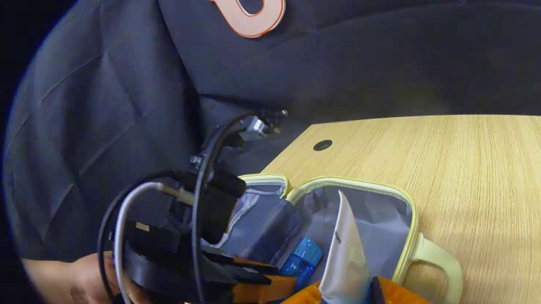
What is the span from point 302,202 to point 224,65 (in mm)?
580

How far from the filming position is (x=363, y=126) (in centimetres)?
56.7

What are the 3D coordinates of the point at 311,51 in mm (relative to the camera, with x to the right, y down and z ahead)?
(78, -271, 514)

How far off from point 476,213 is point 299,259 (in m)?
0.254

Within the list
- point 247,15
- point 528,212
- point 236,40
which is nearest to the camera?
point 528,212

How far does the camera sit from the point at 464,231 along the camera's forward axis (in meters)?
0.207

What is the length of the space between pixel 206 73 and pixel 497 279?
0.940 meters

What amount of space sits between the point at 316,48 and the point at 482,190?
1.567ft

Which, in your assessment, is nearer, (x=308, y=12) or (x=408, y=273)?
(x=408, y=273)

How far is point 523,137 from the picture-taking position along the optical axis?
24.6 centimetres

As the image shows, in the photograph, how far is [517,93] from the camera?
263 millimetres

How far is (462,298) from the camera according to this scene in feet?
0.459

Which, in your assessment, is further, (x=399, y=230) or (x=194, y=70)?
(x=194, y=70)

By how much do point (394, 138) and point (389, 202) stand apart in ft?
0.856

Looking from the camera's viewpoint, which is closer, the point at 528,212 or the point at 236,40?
the point at 528,212

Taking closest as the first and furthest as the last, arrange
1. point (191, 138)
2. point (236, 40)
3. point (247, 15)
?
point (247, 15)
point (236, 40)
point (191, 138)

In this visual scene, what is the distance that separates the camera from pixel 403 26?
35.0 cm

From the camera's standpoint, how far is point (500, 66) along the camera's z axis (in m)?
0.262

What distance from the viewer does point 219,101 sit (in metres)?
0.846

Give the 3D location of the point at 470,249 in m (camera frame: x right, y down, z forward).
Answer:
(0.230, 0.131, 0.182)

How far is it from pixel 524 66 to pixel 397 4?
0.284 metres

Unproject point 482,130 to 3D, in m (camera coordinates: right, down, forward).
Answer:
(0.408, -0.065, 0.329)

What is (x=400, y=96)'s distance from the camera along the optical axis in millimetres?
479
